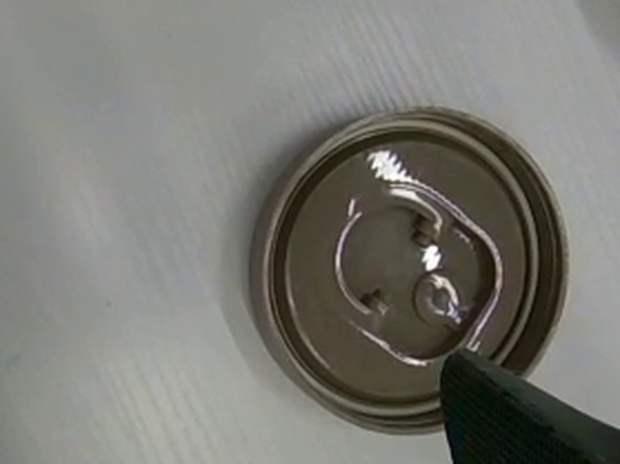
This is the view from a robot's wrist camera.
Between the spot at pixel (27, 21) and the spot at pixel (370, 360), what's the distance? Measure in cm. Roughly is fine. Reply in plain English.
The distance from the spot at pixel (27, 21) to the spot at pixel (370, 360) is 17 cm.
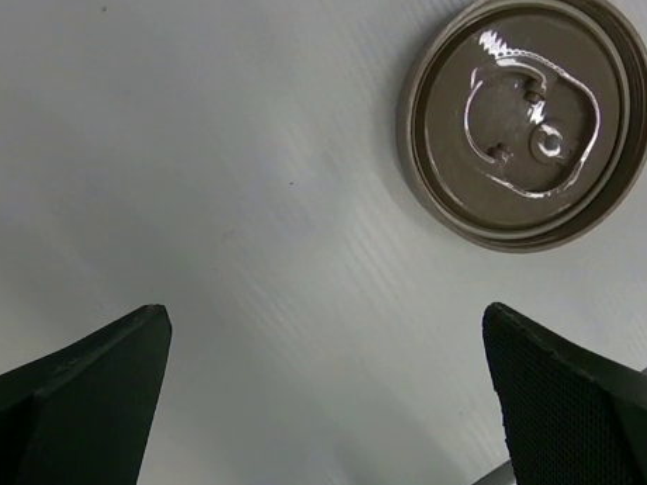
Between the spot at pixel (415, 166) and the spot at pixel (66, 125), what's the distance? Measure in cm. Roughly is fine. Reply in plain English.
The distance from the spot at pixel (415, 166) to the spot at pixel (66, 125) is 15 cm.
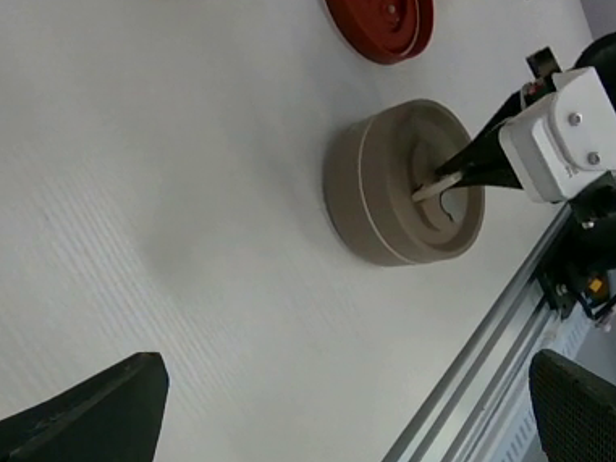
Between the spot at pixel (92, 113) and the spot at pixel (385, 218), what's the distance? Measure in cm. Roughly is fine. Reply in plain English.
The distance from the spot at pixel (92, 113) to the spot at pixel (385, 218) is 19 cm.
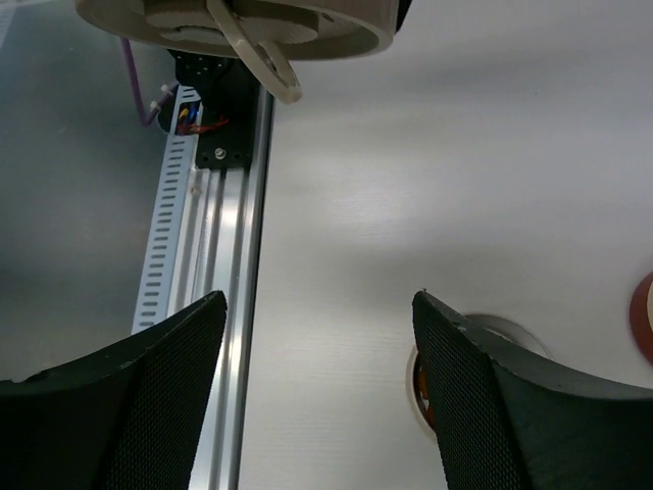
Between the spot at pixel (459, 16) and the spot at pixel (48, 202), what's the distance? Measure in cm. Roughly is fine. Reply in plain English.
The distance from the spot at pixel (459, 16) to the spot at pixel (48, 202) is 58 cm.
